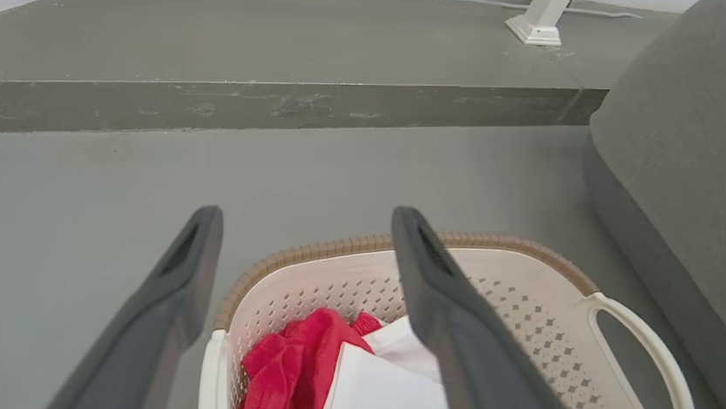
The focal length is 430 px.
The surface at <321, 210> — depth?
50.9 centimetres or so.
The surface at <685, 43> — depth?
45.3 centimetres or so.
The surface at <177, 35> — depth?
54.4 centimetres or so.
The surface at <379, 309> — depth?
39.9 centimetres or so.
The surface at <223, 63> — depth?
52.6 centimetres or so.
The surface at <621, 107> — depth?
51.6 centimetres or so.
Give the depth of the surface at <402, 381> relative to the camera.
Roughly 33.3 centimetres.
